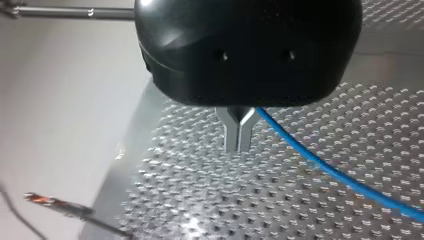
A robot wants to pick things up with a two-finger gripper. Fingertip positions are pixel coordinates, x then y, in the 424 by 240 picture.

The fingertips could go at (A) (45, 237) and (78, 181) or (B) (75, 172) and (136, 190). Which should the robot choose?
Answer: A

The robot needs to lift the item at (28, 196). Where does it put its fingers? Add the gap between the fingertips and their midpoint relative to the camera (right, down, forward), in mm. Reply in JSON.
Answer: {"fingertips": [[52, 224], [68, 196]], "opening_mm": 30, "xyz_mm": [-153, 80, 302]}

